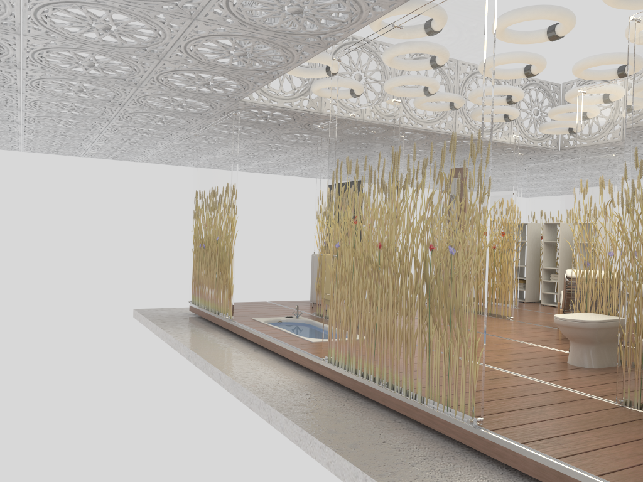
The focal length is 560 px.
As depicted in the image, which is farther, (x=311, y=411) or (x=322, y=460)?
(x=311, y=411)

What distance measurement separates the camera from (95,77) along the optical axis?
20.6 ft

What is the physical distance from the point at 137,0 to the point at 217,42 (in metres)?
0.98

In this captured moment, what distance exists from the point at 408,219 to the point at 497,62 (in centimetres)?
316

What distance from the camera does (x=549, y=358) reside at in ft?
17.2

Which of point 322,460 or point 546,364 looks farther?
point 546,364

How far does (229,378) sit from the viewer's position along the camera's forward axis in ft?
15.7

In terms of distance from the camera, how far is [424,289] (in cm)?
358

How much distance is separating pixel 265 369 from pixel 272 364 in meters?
0.21

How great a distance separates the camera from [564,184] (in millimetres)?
9973

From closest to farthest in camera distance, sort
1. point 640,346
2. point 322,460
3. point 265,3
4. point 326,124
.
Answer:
point 322,460 → point 640,346 → point 265,3 → point 326,124

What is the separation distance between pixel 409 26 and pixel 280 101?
393 centimetres

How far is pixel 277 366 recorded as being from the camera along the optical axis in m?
5.26

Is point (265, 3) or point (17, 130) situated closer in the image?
point (265, 3)

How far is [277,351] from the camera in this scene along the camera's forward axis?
5.61m

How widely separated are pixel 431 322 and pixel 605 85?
3281 mm

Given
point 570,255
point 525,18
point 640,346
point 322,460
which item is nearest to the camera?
point 322,460

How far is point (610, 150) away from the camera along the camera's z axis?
5.17 metres

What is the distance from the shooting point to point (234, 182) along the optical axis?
7052mm

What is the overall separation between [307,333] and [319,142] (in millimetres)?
2670

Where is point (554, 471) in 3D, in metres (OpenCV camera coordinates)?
(1.13, 1.12, 2.70)

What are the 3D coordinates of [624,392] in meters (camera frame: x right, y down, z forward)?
(2.00, 1.00, 3.68)

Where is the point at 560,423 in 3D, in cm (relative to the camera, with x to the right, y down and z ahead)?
(142, 108, 331)
